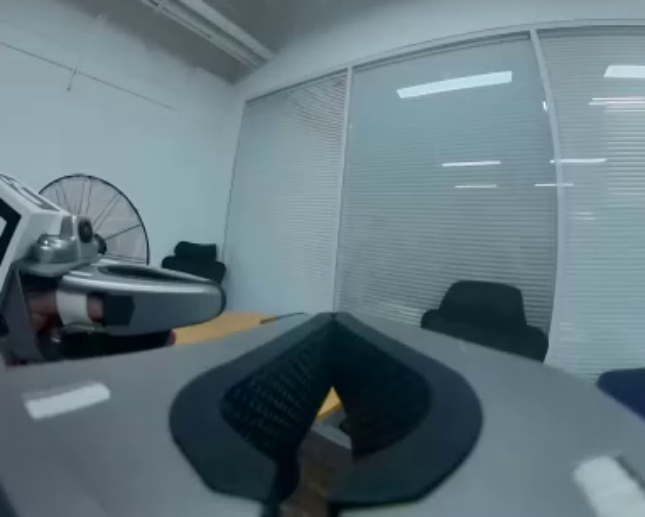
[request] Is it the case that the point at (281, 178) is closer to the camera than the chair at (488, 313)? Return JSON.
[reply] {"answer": false}
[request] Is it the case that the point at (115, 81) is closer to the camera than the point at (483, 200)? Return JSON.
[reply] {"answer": false}
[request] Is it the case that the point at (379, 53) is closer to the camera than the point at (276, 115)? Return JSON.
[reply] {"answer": true}
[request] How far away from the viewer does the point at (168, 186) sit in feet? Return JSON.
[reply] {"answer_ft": 5.7}
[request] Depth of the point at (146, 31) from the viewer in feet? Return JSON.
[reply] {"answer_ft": 4.1}
